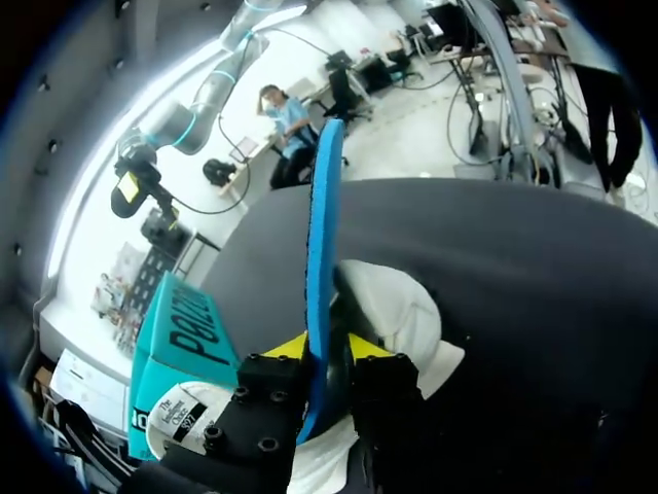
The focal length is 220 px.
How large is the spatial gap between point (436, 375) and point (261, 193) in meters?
3.071

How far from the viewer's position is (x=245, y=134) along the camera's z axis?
2.537 m

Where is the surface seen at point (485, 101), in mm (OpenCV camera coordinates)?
(1600, -1545, 1367)

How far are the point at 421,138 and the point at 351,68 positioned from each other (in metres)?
2.497

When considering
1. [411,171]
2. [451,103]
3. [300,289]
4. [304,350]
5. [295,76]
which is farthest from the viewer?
[295,76]

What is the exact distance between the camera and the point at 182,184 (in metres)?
2.283

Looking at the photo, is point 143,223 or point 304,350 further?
point 143,223

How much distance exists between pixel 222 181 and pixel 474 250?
9.173 ft

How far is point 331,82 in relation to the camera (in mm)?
2193

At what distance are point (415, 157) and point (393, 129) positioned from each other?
0.816m

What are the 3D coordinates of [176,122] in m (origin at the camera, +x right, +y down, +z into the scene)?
(-0.350, -0.296, 0.338)

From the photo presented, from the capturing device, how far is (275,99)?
168.3cm

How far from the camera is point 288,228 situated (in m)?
0.462

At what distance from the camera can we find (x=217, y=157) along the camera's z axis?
2.461m

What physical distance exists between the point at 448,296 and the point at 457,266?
0.108 feet

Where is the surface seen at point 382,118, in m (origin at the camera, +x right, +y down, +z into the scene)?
(0.717, -1.786, 2.450)

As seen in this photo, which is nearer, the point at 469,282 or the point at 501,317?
the point at 501,317

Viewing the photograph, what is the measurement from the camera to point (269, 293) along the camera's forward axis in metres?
0.368

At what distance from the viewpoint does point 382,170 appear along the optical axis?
1750 mm

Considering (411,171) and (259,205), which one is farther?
(411,171)

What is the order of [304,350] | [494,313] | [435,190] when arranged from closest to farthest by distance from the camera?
[304,350] → [494,313] → [435,190]

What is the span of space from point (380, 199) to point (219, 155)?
9.608 feet

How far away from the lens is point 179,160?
7.152ft
